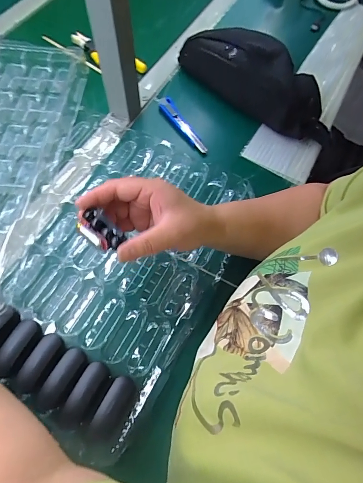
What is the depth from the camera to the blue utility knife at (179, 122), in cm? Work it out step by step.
Edges: (160, 98), (202, 154)
Actual span across the line of sight ≈ 12.1 cm
Span in pixels = √((202 - 160)² + (154 - 98)²) = 70 px
Focal length ≈ 330 px
Depth = focal length · actual span / span in pixels = 330 · 12.1 / 70 = 57.0 cm
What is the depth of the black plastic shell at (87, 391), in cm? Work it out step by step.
Edges: (103, 364), (64, 426)
Actual span across the line of sight ≈ 8.2 cm
Span in pixels = √((103 - 64)² + (426 - 364)²) = 73 px
Depth = focal length · actual span / span in pixels = 330 · 8.2 / 73 = 37.1 cm
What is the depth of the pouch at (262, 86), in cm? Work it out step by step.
Edges: (187, 38), (329, 137)
Actual span across the line of sight ≈ 30.0 cm
Span in pixels = √((329 - 187)² + (137 - 38)²) = 173 px
Depth = focal length · actual span / span in pixels = 330 · 30.0 / 173 = 57.2 cm
